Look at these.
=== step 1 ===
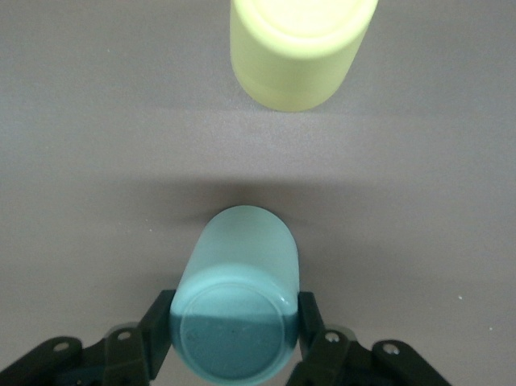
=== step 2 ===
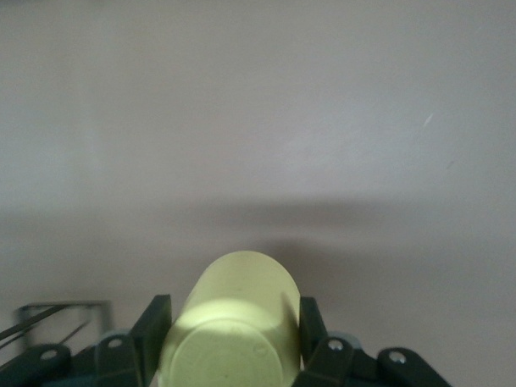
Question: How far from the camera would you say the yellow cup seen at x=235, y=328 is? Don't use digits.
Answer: Twelve centimetres

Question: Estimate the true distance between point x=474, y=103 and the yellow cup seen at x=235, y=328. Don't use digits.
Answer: Thirty-two centimetres

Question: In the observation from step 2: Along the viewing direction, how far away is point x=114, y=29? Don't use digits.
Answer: Thirty-nine centimetres

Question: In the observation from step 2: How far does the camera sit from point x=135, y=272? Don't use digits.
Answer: Forty centimetres

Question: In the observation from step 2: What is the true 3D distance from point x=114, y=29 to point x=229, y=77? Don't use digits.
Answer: Sixteen centimetres

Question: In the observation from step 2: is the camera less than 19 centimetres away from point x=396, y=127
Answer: No

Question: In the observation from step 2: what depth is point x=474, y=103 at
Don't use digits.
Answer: Thirty-two centimetres

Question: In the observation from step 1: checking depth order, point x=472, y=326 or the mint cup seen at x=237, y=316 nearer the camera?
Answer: The mint cup seen at x=237, y=316

